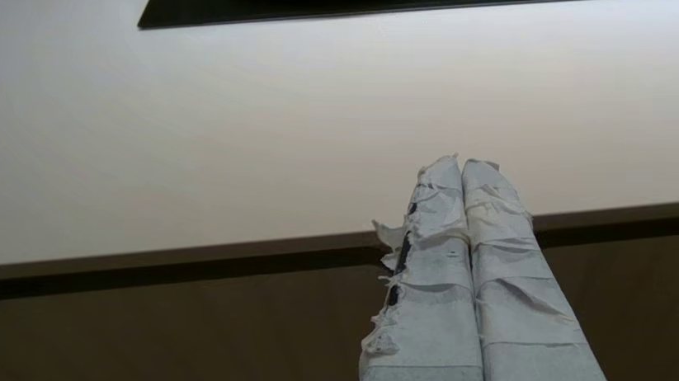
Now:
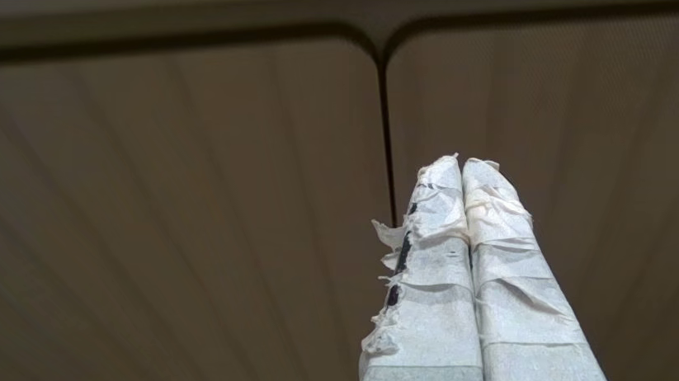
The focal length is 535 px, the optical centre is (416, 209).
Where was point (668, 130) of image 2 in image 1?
[603, 302]
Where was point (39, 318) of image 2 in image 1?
out of view
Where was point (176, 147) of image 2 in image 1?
[264, 324]
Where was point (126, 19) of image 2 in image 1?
[243, 263]
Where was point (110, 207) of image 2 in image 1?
[211, 354]
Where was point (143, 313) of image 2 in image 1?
out of view
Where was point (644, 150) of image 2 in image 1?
[587, 312]
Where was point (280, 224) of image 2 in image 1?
[328, 359]
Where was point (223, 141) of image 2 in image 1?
[296, 320]
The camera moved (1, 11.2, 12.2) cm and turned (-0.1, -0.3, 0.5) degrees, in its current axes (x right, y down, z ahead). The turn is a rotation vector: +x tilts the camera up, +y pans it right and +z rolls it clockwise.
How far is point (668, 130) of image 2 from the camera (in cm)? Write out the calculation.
Same point in image 1: (603, 302)
Lens distortion: small
With the camera's turn undone = (603, 302) rotated by (0.1, 0.3, -0.5) degrees = (607, 300)
Parallax in y = 300 - 130 = 170 px
Pixels from centre = 300 - 209 = 91 px
Depth = (focal length * move down - pixels from centre * move ahead) / parallax = (535 * 11.2 - 91 * 12.2) / 170 = (5992 - 1110.2) / 170 = 4881.8 / 170 = 28.7 cm
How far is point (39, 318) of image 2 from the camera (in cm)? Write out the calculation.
Same point in image 1: out of view, so can't triangulate
Depth ≈ 35.0 cm
